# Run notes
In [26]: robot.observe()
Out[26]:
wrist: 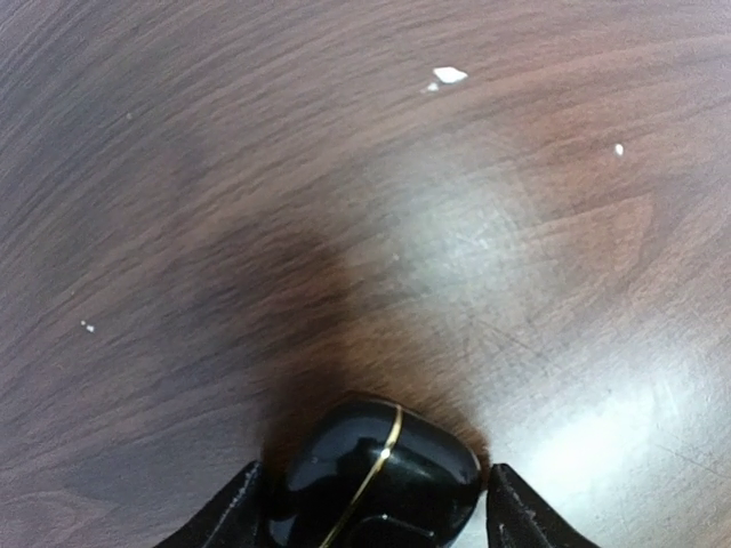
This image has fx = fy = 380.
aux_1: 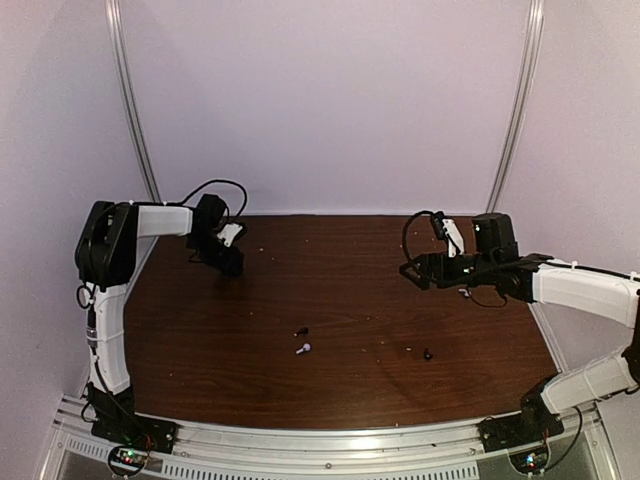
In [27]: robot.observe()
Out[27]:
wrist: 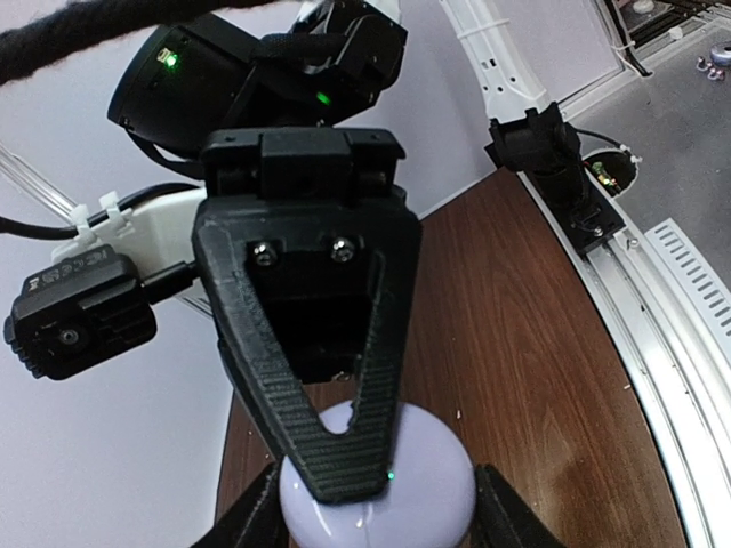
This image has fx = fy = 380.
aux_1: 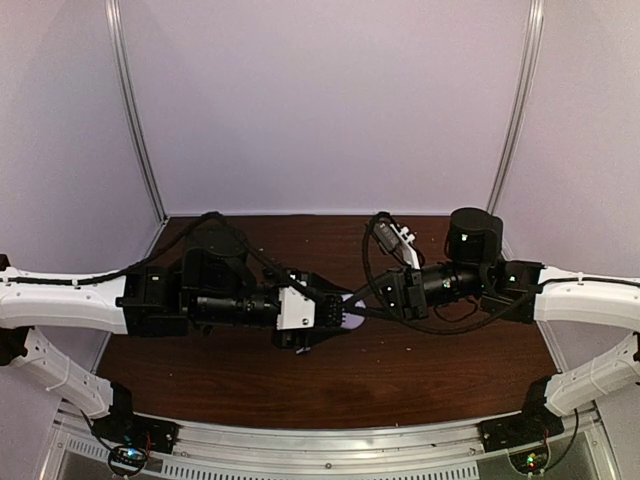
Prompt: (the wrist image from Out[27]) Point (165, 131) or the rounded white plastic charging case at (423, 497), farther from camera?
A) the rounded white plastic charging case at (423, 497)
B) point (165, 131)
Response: B

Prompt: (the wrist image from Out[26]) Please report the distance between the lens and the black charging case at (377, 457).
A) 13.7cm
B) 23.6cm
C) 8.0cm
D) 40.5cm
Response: C

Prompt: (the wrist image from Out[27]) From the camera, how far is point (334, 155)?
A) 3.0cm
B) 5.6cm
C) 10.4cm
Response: C

